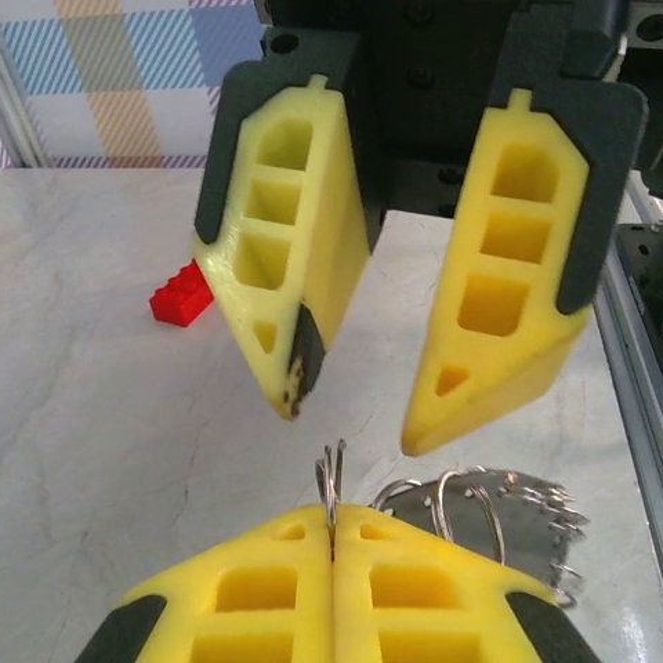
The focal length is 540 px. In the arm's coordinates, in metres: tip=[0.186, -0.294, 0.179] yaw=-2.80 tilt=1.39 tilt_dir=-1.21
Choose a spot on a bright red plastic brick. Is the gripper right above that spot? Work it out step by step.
Bright red plastic brick: pixel (178, 303)
Where the gripper would land: below the picture
Gap right in the picture ≈ -0.128 m
Gap up in the picture ≈ 0.288 m
Picture right, in the arm's axes = (cos(yaw), sin(yaw)) = (cos(-2.80), sin(-2.80)) = (-0.942, -0.335)
Picture up, in the arm's axes = (-sin(yaw), cos(yaw)) = (0.335, -0.942)
Move = gap right * picture right + gap up * picture up = -0.128 * (-0.942, -0.335) + 0.288 * (0.335, -0.942) = (0.217, -0.228) m
New position = tip + move = (0.186, -0.294) + (0.217, -0.228) = (0.403, -0.522) m
Length of the move = sqrt(0.217^2 + (-0.228)^2) = 0.315 m
Lined up (within 0.02 m)? 0.315 >= 0.02, so no
